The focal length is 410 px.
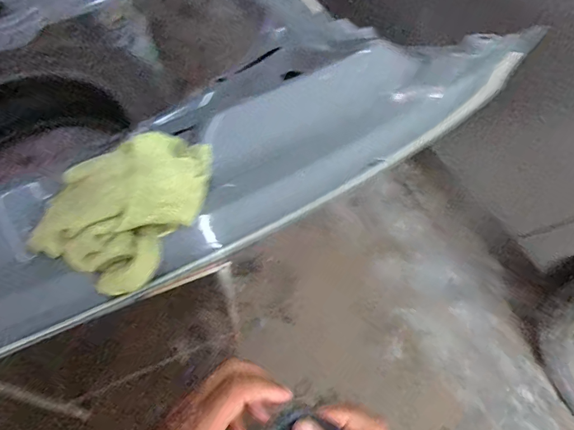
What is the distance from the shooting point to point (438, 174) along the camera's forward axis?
5.746ft

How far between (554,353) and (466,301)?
13.03 inches

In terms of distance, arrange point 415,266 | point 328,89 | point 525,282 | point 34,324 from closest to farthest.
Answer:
point 34,324 → point 328,89 → point 525,282 → point 415,266

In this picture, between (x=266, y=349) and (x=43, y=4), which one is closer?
(x=43, y=4)

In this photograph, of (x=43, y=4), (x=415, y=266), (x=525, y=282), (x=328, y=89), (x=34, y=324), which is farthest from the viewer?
(x=415, y=266)

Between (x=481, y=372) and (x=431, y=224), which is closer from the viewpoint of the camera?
(x=481, y=372)

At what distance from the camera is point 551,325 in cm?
141.2

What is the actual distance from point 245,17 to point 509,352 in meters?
1.472

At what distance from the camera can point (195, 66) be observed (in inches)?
48.68

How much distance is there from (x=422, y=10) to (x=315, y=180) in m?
1.378

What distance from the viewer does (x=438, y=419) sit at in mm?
1493

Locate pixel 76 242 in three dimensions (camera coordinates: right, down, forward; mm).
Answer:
(-151, 20, 294)

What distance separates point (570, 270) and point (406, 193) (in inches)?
28.41

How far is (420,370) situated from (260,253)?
768 millimetres

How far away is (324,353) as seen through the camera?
5.313ft

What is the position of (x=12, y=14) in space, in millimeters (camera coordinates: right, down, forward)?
(-671, -491, 998)

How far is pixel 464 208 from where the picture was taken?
1.705 meters

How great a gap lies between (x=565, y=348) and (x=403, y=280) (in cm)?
61.7

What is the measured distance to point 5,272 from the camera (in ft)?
1.024

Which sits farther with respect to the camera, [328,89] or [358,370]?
[358,370]

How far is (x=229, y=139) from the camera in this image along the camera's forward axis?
39.8 centimetres

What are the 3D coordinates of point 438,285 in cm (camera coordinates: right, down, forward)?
(64.2, 29.8, 173.5)

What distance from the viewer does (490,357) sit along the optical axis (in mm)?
1534
